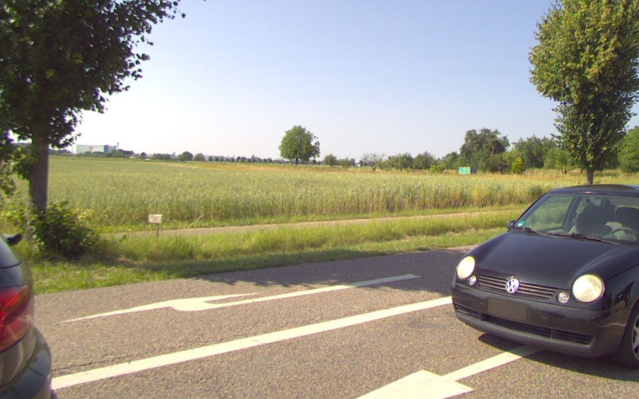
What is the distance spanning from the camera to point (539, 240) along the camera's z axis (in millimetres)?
4945

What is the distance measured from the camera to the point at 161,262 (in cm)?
985

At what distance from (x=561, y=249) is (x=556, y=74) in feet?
57.3

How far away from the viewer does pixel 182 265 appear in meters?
8.79

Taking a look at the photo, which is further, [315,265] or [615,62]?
[615,62]

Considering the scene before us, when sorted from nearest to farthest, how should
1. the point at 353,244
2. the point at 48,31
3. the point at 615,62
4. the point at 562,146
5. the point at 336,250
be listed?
the point at 48,31 < the point at 336,250 < the point at 353,244 < the point at 615,62 < the point at 562,146

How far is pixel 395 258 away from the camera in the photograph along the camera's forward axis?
9814 mm

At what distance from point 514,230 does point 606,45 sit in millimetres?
16784

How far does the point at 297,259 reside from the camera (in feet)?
31.0

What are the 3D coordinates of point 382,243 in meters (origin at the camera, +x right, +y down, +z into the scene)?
(1.50, 0.99, 12.89)

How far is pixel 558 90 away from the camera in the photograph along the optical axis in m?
20.5

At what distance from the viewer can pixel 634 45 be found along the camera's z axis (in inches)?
730

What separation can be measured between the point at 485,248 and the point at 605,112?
17376 mm

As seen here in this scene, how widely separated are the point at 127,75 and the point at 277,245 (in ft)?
14.5

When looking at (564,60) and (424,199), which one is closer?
(564,60)

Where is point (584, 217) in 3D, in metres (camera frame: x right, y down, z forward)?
(2.90, 0.19, 5.82)

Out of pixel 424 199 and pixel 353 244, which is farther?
pixel 424 199

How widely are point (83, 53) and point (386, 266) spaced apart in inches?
233

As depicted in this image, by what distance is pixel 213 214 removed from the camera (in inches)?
671

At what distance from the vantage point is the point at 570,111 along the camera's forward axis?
20.5 metres

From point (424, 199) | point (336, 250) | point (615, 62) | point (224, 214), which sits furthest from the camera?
point (424, 199)

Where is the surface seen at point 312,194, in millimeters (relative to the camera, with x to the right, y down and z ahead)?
(-215, -154, 19456)

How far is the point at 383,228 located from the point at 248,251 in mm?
4228
